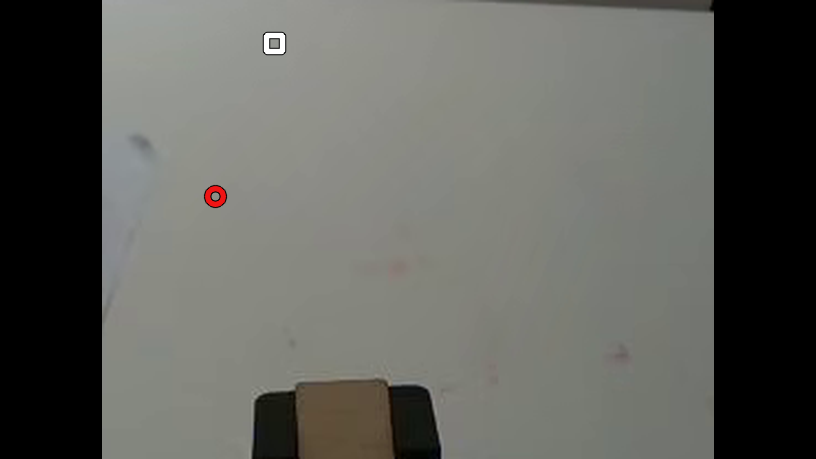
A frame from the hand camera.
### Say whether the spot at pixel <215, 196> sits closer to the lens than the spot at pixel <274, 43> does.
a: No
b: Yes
b

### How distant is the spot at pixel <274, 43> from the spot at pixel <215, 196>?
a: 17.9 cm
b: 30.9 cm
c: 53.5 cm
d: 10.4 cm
d

